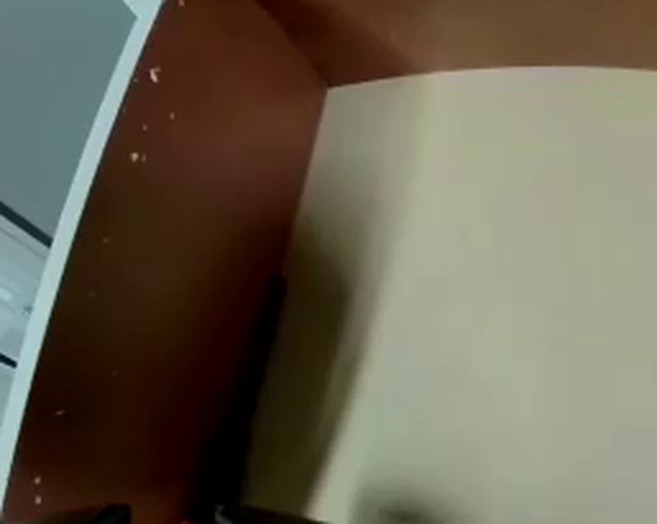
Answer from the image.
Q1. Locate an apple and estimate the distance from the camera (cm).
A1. I can't see the apple here.

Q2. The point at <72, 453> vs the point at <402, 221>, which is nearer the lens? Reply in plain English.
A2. Of the two, the point at <72, 453> and the point at <402, 221>, the one nearest the camera is the point at <72, 453>.

